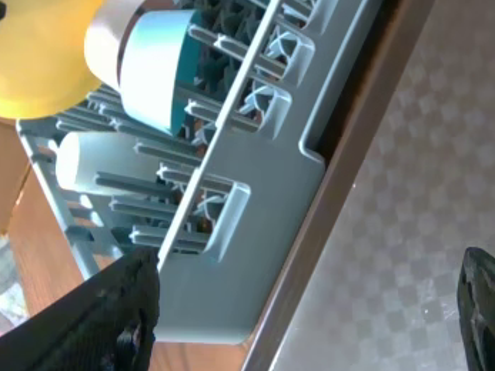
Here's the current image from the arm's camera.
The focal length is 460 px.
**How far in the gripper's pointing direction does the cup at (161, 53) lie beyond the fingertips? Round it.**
12 inches.

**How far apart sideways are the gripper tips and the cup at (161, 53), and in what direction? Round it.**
Left 5 inches.

